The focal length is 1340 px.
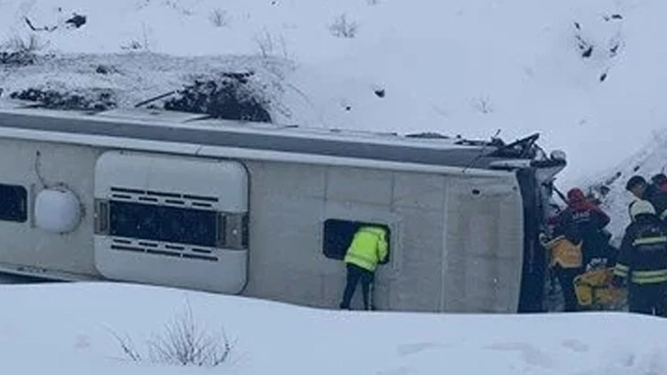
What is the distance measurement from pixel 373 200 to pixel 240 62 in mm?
7730

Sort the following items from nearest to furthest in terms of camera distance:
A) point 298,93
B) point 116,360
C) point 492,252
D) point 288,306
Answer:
point 116,360, point 288,306, point 492,252, point 298,93

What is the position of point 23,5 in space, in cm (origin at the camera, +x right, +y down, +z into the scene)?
(-549, -323, 2394)

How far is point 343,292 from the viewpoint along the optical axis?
12.5 meters

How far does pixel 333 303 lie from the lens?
41.1ft

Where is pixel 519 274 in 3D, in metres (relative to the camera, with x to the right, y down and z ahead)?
(1.66, 0.77, 11.93)

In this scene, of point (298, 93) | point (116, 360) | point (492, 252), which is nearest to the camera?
point (116, 360)

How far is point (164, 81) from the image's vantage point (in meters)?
18.6

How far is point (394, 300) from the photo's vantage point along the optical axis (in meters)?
12.3

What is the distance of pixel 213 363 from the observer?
25.0 feet

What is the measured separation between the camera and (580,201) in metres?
12.9

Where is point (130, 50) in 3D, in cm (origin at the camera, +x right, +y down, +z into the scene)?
(-311, -210, 2065)

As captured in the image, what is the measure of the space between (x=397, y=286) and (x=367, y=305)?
0.33 meters

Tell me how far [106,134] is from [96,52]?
7400 mm

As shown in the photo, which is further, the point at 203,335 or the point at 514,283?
the point at 514,283

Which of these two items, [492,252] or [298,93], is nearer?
[492,252]

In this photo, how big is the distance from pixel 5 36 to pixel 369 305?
11.8m

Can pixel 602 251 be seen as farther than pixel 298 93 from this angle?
No

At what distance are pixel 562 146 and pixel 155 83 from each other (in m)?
5.63

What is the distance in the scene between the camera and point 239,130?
1361 centimetres

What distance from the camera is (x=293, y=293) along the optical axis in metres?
12.7

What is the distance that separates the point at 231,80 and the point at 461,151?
6936mm

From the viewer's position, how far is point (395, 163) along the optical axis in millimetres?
12175
